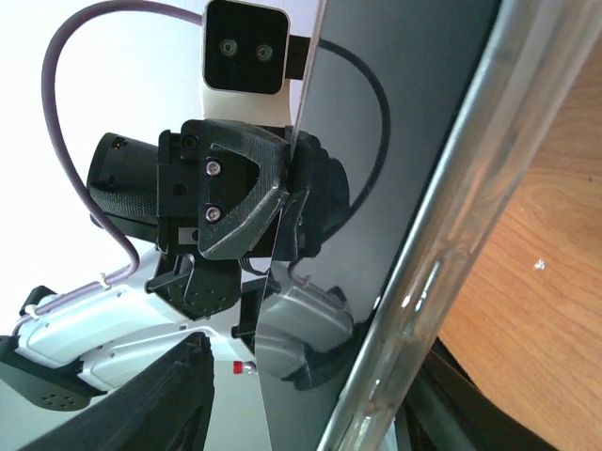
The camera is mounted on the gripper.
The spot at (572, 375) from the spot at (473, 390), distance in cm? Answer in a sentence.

A string stretched from the spot at (572, 375) to the spot at (473, 390) would measure 14.9 centimetres.

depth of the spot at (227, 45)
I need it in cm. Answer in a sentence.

Seen from the camera, the spot at (227, 45) lies at a depth of 18.4 centimetres.

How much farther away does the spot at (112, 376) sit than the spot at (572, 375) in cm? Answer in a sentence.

The distance from the camera to the spot at (112, 376) minus the distance to the spot at (572, 375) comes out to 22.8 centimetres.

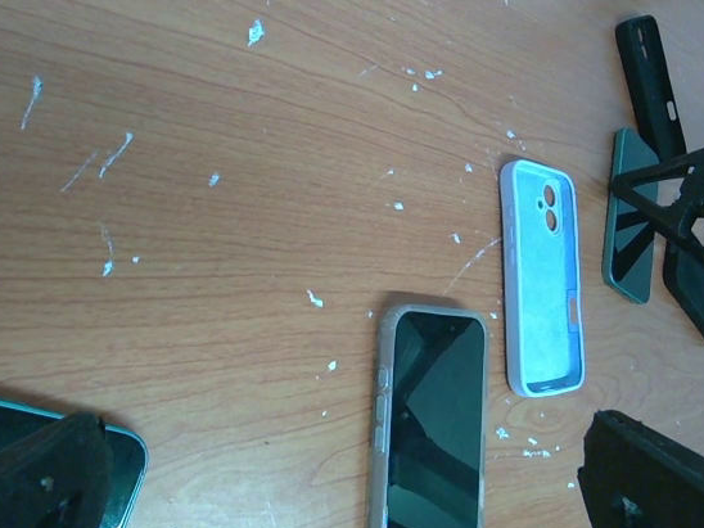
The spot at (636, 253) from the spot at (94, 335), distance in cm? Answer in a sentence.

A string stretched from the spot at (636, 253) to the spot at (94, 335) would measure 42.9 centimetres.

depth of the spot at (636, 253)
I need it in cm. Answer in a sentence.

Seen from the camera, the spot at (636, 253) lies at a depth of 43.7 centimetres.

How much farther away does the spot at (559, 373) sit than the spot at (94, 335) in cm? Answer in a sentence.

The distance from the camera to the spot at (559, 373) minus the distance to the spot at (94, 335) comes out to 17.8 centimetres.

